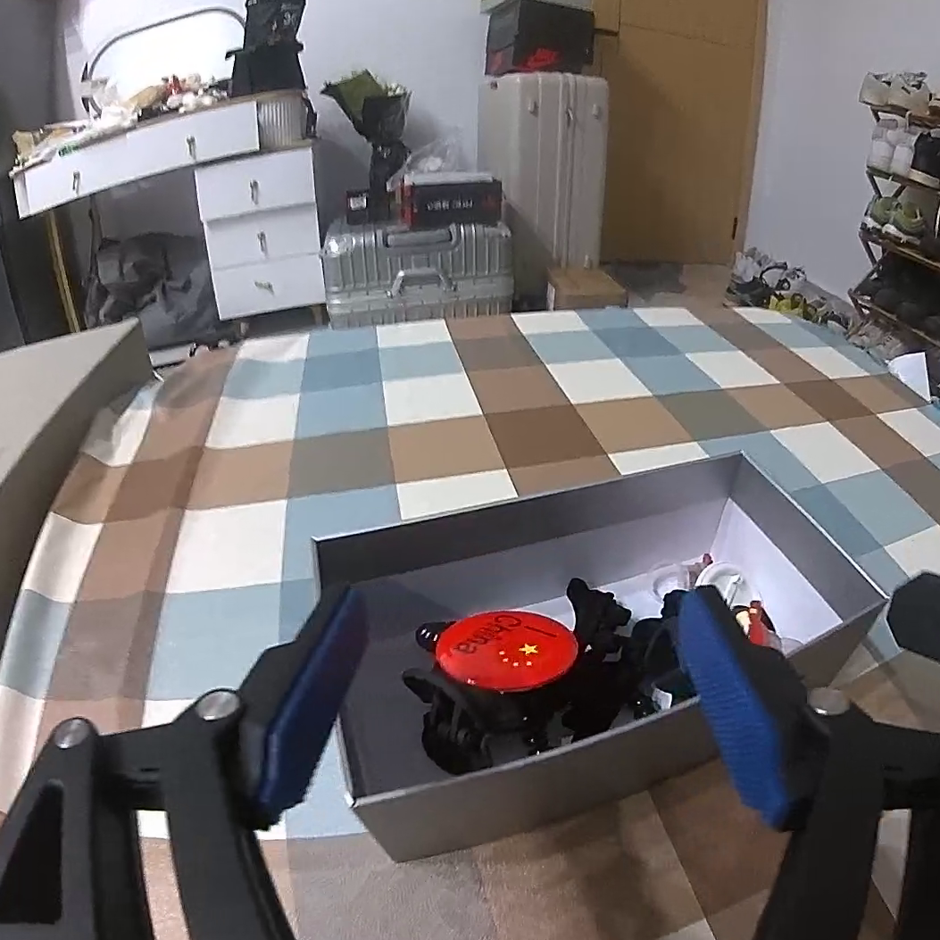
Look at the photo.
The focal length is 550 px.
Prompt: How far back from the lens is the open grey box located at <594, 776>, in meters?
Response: 0.14 m.

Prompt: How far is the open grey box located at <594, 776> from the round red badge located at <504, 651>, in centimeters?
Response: 5 cm.

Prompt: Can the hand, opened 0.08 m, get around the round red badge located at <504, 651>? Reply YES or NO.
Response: YES.

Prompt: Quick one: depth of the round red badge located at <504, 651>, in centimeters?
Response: 16 cm.

